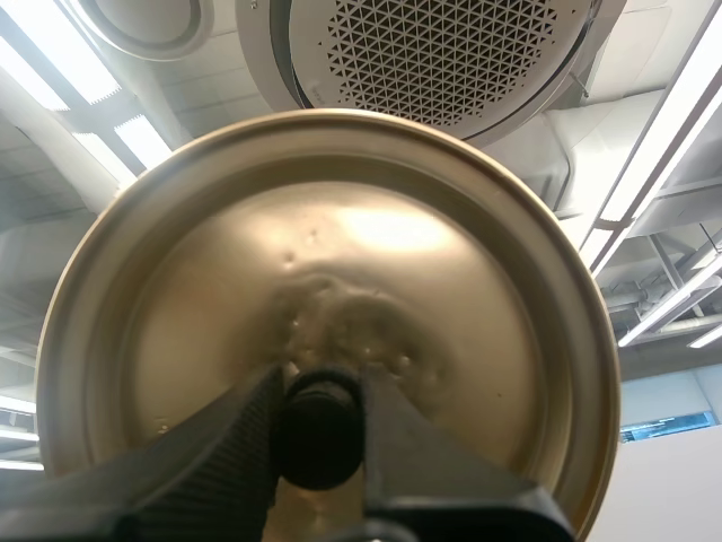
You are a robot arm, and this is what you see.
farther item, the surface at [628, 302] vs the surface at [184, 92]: the surface at [628, 302]
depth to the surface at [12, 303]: 2.6 m
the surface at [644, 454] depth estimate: 0.5 m
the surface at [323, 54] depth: 1.0 m
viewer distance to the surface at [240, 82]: 2.0 m
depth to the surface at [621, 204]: 1.8 m
